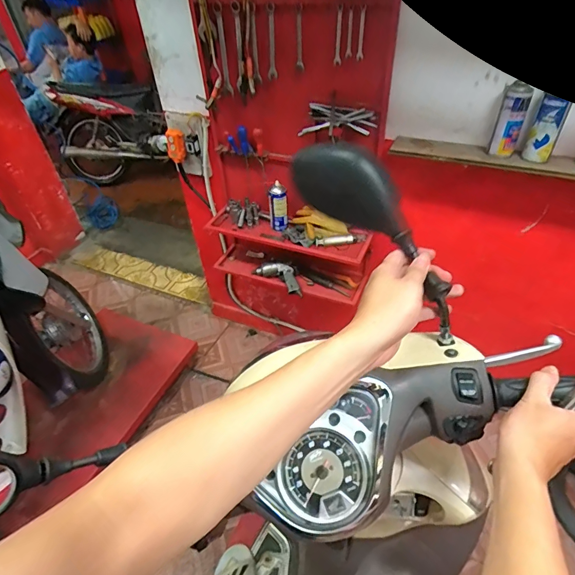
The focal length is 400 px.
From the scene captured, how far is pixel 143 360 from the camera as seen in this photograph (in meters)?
1.814

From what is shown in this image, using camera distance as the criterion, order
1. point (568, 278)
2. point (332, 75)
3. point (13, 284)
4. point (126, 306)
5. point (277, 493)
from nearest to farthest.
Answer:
point (277, 493), point (332, 75), point (568, 278), point (13, 284), point (126, 306)

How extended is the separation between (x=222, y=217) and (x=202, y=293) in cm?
86.0

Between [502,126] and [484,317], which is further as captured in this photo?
[484,317]

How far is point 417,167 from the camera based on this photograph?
118.3 cm

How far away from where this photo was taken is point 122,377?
175.4 cm

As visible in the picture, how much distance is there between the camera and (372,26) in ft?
3.283

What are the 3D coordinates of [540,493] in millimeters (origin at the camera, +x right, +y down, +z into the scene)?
(207, 168, 326)

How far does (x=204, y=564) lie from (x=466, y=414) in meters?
1.310

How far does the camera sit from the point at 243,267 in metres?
1.632

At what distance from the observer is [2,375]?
3.812ft

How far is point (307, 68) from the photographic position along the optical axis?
109.5 centimetres

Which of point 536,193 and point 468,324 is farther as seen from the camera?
point 468,324

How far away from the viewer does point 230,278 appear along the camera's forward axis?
1.850 m

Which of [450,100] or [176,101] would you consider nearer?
[450,100]

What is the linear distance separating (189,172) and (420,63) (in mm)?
882

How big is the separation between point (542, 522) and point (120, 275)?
8.203ft

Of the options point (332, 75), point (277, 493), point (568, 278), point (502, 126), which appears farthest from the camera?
point (568, 278)

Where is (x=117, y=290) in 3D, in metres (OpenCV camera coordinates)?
(-0.981, 0.019, 2.289)

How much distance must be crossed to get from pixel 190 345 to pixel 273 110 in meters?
1.109

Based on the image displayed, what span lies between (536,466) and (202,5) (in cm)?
130.2

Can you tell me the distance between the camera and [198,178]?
5.057 ft

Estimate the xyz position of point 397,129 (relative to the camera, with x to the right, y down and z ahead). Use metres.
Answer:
(0.320, -0.459, 1.145)
